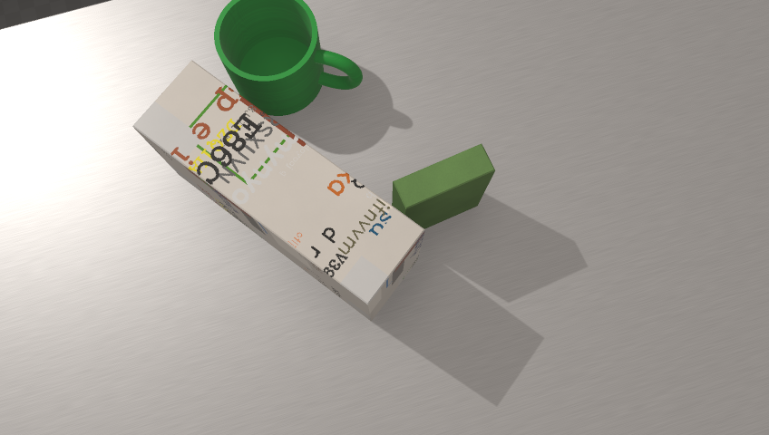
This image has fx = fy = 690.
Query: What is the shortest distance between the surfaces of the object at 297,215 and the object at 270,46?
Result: About 2 cm
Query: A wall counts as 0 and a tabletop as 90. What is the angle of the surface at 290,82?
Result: About 1 deg
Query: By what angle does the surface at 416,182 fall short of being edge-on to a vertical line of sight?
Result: About 90 deg
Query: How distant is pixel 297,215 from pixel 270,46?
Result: About 19 cm
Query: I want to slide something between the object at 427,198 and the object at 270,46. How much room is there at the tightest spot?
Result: About 9 cm
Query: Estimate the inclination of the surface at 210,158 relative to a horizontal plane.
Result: About 0 deg
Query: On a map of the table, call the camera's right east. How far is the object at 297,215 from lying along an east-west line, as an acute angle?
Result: About 37 deg
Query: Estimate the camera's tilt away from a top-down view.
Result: About 14 deg
